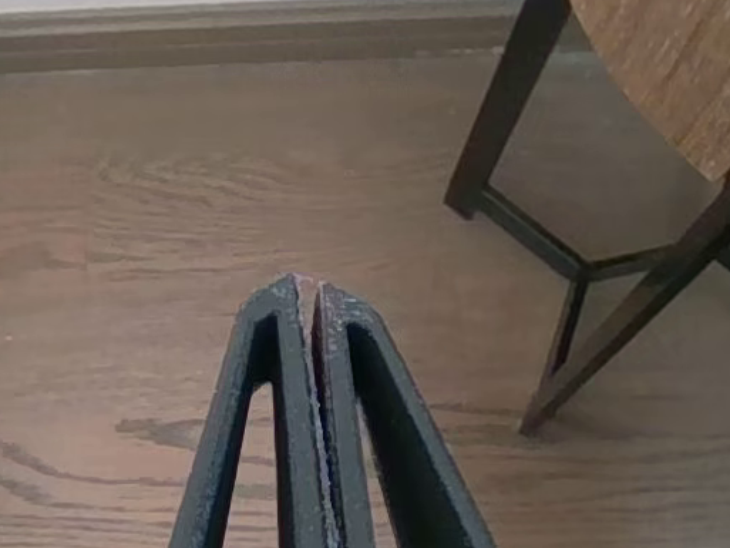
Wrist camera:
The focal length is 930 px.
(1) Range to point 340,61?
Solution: 932 mm.
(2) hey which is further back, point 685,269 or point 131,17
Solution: Point 131,17.
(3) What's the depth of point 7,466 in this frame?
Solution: 733 mm.
